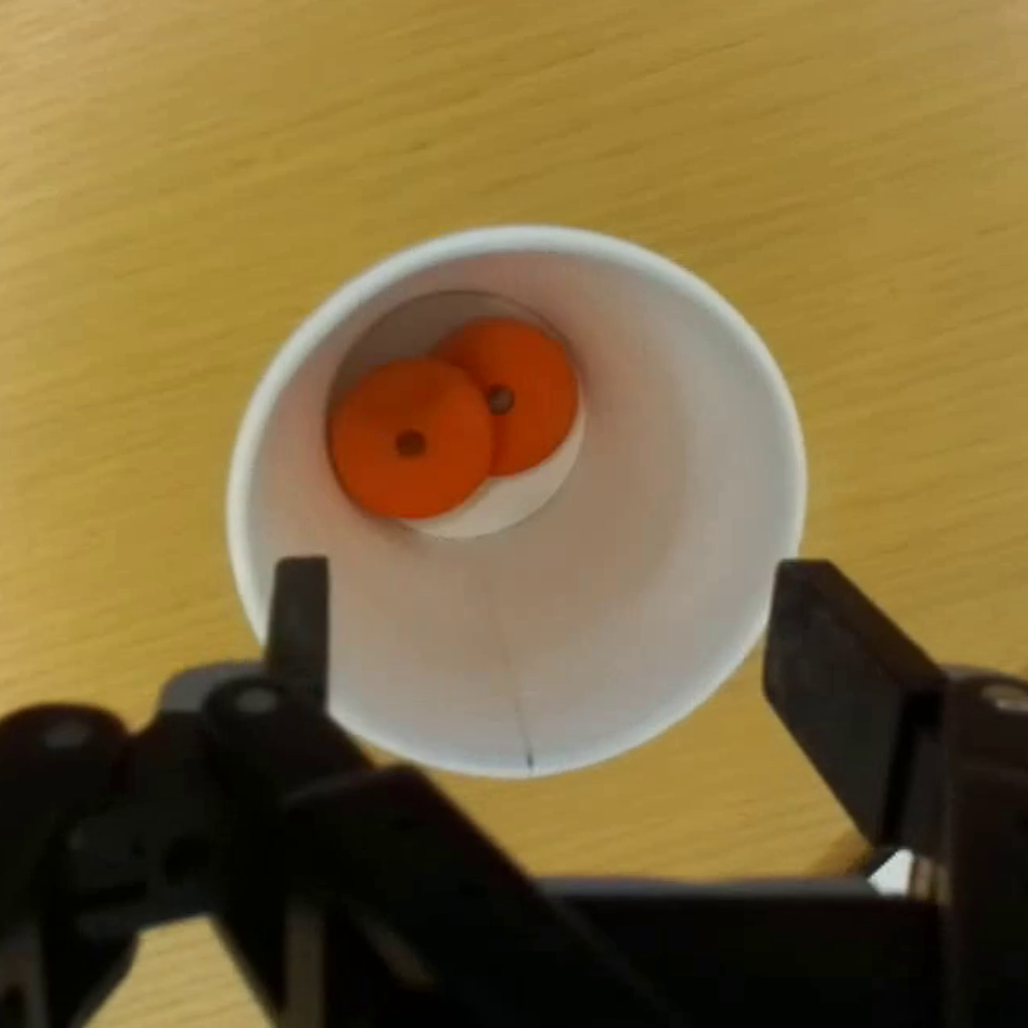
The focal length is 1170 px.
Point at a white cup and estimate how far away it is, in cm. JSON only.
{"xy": [727, 517], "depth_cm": 20.2}
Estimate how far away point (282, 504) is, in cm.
21.4
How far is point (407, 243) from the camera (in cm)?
28.1
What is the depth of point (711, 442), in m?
0.209
